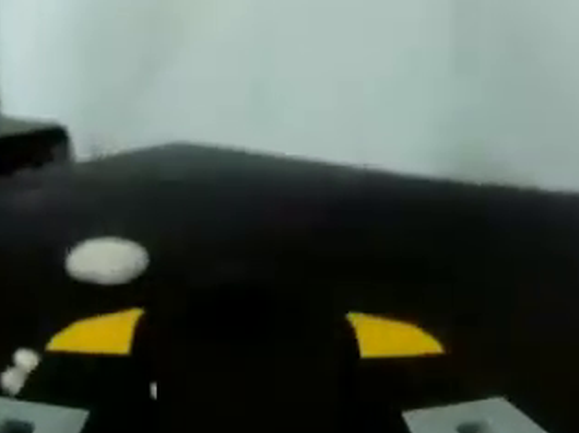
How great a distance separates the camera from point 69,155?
1129 millimetres

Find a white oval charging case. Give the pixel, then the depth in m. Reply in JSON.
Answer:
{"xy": [106, 262], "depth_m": 0.259}

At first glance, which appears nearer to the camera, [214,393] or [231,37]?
[214,393]

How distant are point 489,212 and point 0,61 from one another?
6.855 feet

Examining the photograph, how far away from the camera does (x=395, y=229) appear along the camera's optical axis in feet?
1.17

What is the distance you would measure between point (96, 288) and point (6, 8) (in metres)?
1.81

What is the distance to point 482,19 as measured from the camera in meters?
0.39

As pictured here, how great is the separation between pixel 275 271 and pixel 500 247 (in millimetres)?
189

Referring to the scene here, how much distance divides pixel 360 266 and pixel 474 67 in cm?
30.7

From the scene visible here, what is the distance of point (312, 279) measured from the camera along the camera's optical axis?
11.14 inches

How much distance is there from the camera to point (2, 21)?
1.32 m

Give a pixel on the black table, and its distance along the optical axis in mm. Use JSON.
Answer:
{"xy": [541, 266], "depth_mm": 260}

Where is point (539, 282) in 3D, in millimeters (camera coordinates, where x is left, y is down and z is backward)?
(-181, 57, -241)

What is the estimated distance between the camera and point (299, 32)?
544mm

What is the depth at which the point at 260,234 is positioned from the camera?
357mm

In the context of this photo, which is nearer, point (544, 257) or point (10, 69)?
point (544, 257)

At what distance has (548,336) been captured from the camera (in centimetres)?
18.8

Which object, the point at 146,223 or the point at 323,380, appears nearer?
the point at 323,380

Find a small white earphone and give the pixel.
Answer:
(19, 373)

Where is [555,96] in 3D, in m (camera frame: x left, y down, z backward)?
(-0.325, -0.122, -0.373)
